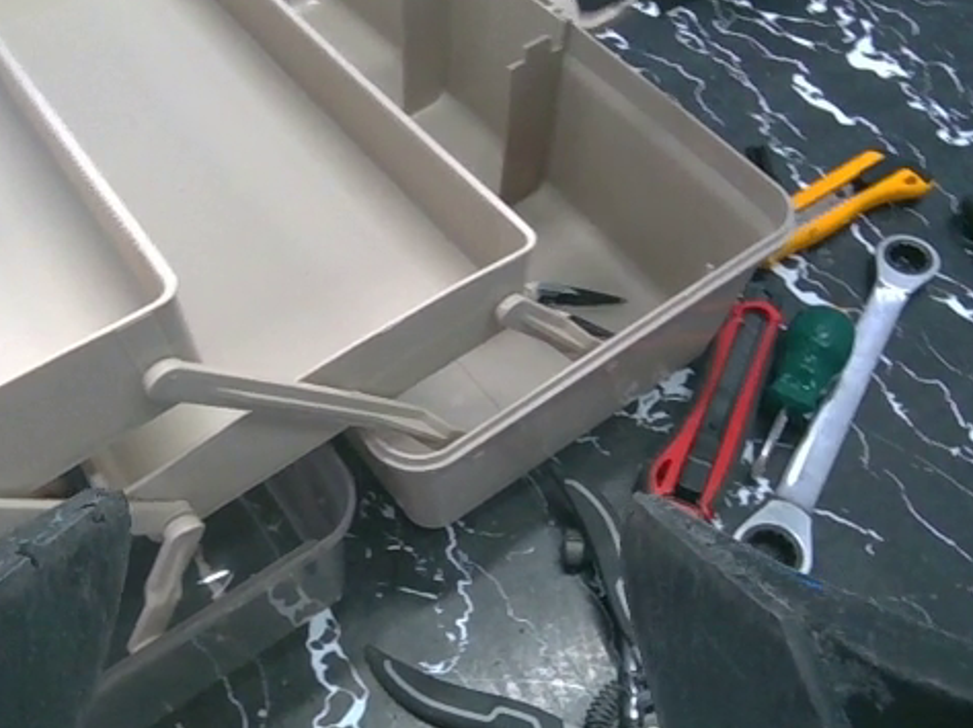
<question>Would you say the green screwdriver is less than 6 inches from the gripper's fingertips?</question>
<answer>no</answer>
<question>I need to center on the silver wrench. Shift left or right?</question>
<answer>right</answer>
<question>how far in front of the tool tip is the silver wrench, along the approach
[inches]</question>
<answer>5.4</answer>
